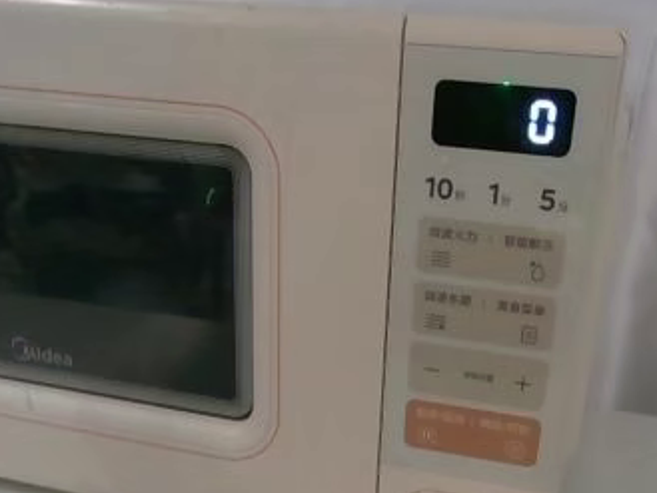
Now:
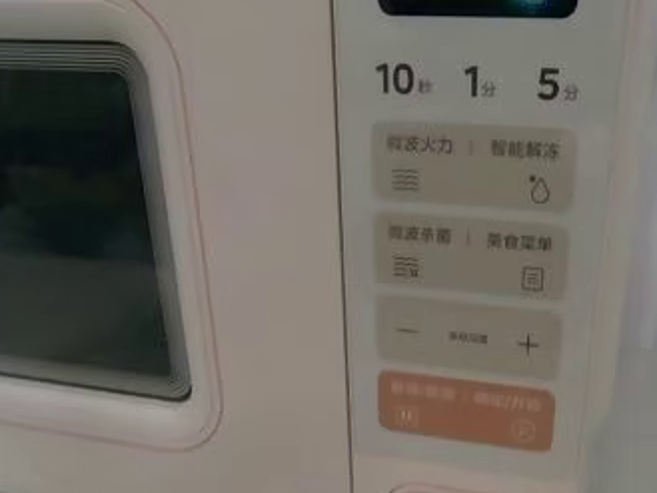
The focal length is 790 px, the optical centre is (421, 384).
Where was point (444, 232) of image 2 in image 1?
[466, 297]
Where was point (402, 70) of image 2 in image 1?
[444, 183]
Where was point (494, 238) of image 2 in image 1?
[502, 304]
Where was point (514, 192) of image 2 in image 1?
[519, 272]
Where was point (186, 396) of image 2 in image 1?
[247, 415]
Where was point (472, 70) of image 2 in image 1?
[494, 187]
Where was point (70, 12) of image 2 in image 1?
[200, 123]
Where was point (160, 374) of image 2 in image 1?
[226, 397]
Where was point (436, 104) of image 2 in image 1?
[467, 208]
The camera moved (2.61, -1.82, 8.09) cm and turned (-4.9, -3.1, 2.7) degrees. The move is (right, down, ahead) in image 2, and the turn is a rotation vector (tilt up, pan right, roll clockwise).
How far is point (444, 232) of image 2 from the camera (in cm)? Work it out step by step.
Same point in image 1: (466, 297)
Lens distortion: small
Corrected for the turn = (466, 297) rotated by (4.9, 3.1, -2.7) degrees = (504, 224)
Disparity in x = 504 − 444 = 60 px
Pixels from centre = 504 − 421 = 83 px
Depth = (focal length × move right − pixels from centre × move ahead) ÷ disparity = (790 × 2.61 − 83 × 8.09) ÷ 60 = (2061.9 − 671.47) ÷ 60 = 1390.43 ÷ 60 = 23.2 cm
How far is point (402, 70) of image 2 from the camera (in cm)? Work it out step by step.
Same point in image 1: (444, 183)
Lens distortion: small
Corrected for the turn = (444, 183) rotated by (4.9, 3.1, -2.7) degrees = (477, 107)
Disparity in x = 477 − 402 = 75 px
Pixels from centre = 477 − 421 = 56 px
Depth = (focal length × move right − pixels from centre × move ahead) ÷ disparity = (790 × 2.61 − 56 × 8.09) ÷ 75 = (2061.9 − 453.04) ÷ 75 = 1608.86 ÷ 75 = 21.5 cm
